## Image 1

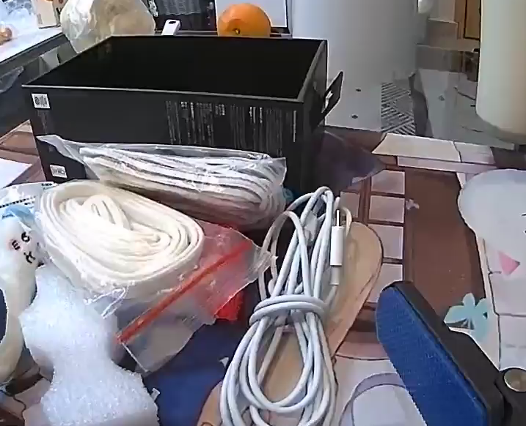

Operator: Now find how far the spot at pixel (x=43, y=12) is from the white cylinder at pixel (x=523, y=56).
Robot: Close to 1.251 m.
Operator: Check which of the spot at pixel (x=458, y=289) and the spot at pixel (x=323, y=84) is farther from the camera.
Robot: Farther: the spot at pixel (x=323, y=84)
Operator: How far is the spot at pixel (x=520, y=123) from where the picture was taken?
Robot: 0.321 m from the camera.
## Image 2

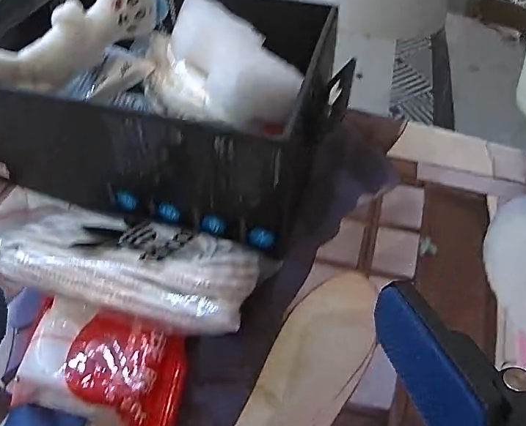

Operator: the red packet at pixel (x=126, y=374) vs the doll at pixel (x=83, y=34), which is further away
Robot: It would be the doll.
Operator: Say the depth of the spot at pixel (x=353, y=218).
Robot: 0.223 m.
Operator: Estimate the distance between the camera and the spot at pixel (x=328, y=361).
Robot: About 0.174 m from the camera.
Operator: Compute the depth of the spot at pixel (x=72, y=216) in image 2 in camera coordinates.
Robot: It's about 0.216 m away.
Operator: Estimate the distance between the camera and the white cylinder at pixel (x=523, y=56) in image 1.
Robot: It's 0.289 m away.
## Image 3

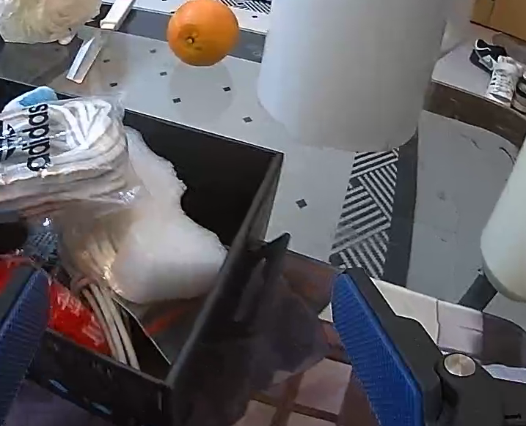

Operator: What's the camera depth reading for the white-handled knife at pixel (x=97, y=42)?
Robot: It's roughly 0.416 m from the lens.
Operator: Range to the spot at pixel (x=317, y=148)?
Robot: Roughly 0.339 m from the viewpoint.
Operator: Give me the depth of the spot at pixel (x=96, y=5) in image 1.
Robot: 0.500 m or so.
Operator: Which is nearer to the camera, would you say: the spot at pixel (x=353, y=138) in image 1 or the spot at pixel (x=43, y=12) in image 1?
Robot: The spot at pixel (x=353, y=138) in image 1.
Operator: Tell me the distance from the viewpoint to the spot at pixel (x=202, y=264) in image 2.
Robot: Close to 0.147 m.
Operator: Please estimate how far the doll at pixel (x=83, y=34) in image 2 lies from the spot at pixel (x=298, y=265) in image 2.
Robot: Somewhere around 0.151 m.
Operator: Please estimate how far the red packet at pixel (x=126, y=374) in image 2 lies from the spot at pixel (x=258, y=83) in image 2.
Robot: About 0.123 m.
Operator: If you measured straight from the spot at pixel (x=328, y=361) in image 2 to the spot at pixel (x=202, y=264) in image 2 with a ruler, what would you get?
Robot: Close to 0.069 m.
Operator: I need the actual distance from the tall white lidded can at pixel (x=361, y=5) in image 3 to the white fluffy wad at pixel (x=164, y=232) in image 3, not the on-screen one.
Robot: Roughly 0.204 m.
